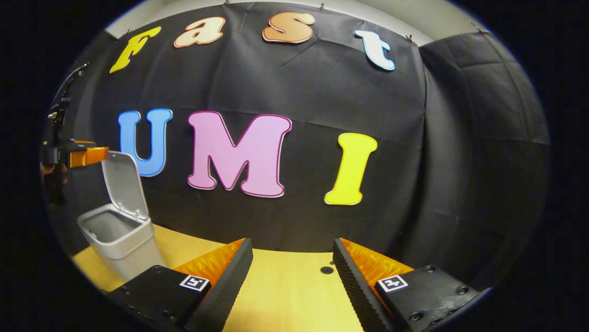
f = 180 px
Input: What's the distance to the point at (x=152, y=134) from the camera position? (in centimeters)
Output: The camera is 48.1 centimeters from the point at (x=152, y=134).
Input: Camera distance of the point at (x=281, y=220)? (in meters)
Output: The depth is 0.644 meters.
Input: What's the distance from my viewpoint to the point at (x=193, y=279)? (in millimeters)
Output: Its depth is about 59 millimeters.
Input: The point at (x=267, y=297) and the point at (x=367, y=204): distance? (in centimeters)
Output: About 57.9 centimeters apart.
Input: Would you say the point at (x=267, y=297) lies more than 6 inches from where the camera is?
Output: Yes.
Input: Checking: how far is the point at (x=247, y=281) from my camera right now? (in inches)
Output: 17.9 inches.
